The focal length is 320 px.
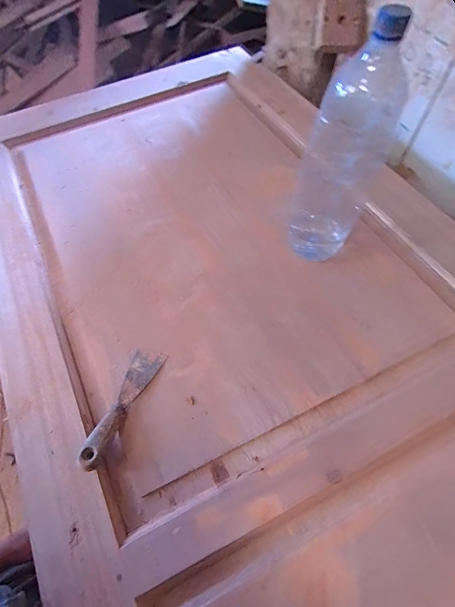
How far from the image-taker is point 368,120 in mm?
404

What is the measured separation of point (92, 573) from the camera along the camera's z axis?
323 millimetres

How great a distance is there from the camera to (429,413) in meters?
0.437

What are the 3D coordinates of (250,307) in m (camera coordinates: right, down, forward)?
(0.035, 0.011, 0.524)

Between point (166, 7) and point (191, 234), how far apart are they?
963 millimetres

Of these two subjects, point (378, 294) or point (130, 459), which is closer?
point (130, 459)

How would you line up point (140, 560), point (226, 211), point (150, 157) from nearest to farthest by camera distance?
point (140, 560) → point (226, 211) → point (150, 157)

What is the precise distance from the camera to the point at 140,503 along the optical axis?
37.1 centimetres

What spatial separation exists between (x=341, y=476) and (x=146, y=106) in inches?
36.18

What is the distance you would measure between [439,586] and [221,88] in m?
1.054

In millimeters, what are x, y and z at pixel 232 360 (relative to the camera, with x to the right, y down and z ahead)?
(7, 89, 478)

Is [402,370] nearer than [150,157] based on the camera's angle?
Yes

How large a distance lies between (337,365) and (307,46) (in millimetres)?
897

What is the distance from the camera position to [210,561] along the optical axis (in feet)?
1.109

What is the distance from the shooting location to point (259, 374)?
0.467 meters

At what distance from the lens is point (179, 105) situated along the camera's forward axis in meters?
0.864

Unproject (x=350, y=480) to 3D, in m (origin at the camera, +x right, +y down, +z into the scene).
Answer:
(0.151, 0.222, 0.389)

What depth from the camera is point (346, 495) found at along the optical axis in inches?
14.98

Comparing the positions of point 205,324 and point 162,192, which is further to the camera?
point 162,192

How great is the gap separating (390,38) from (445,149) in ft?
1.805

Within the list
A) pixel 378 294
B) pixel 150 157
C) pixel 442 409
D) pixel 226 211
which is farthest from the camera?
pixel 150 157

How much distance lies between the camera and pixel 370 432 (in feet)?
1.389

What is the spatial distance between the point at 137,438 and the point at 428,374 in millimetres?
419
